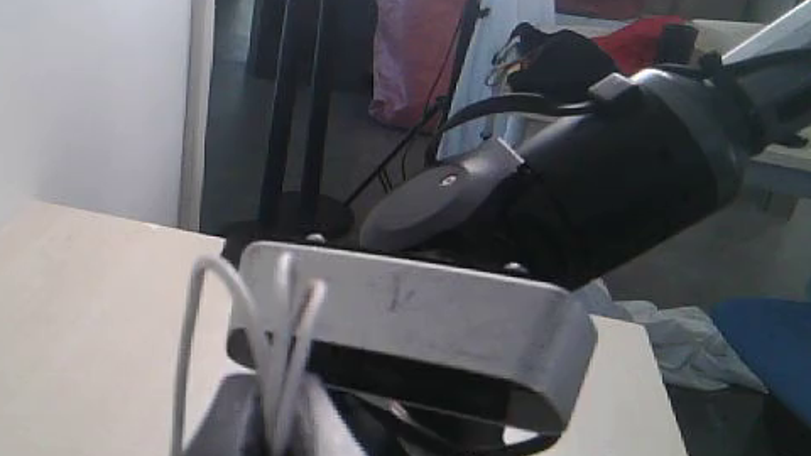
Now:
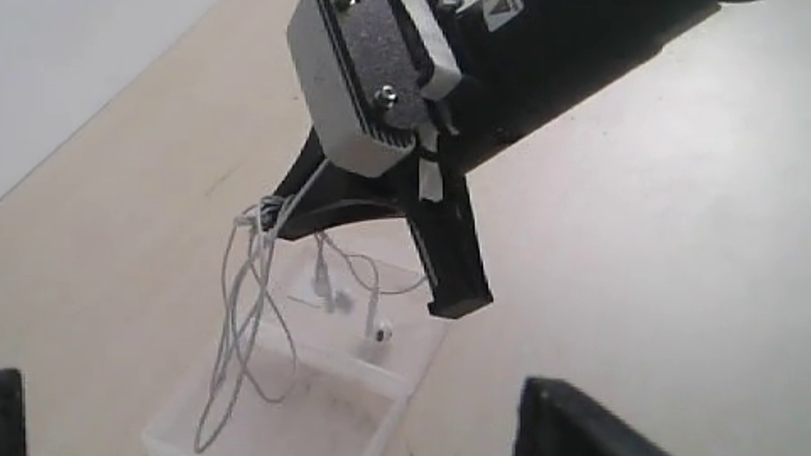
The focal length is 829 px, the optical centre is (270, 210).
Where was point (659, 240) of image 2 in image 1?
out of view
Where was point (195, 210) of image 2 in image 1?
out of view
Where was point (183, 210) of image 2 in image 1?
out of view
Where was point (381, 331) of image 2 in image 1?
out of view
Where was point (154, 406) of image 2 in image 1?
out of view
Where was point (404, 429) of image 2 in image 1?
out of view
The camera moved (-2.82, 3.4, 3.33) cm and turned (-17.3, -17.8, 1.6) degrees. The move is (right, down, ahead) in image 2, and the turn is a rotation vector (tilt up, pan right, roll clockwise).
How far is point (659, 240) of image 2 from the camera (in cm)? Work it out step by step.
Match in image 1: out of view, so can't triangulate
Depth ≈ 52.3 cm
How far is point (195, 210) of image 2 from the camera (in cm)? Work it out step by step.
Match in image 1: out of view, so can't triangulate
Depth ≈ 58.9 cm
